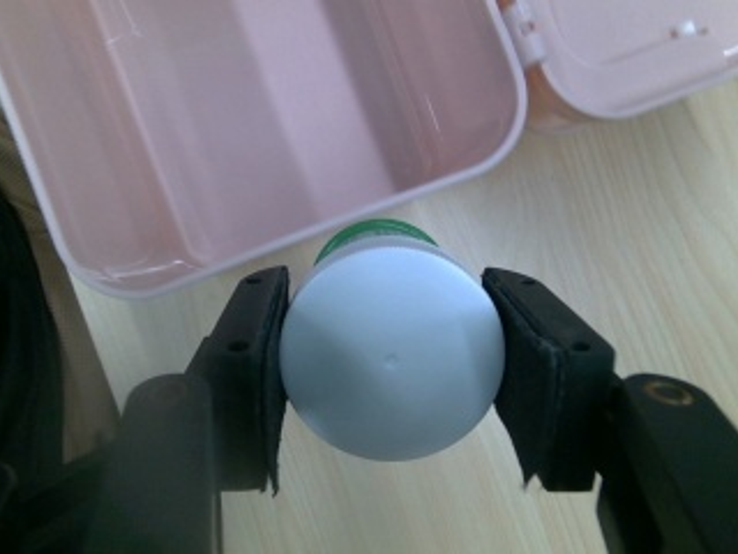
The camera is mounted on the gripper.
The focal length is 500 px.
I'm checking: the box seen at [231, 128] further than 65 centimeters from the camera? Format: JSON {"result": false}
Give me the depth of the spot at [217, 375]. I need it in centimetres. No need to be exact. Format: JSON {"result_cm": 7}
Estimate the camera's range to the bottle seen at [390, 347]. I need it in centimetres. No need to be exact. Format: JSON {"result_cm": 9}
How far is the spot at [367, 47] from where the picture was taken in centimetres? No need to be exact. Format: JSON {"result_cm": 28}
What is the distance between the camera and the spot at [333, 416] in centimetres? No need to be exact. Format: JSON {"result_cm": 9}
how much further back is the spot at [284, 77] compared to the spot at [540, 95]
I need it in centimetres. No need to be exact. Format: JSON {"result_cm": 10}
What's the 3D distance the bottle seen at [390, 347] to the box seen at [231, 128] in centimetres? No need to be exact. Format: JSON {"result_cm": 23}
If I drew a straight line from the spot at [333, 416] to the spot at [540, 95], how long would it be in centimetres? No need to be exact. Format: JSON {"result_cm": 15}
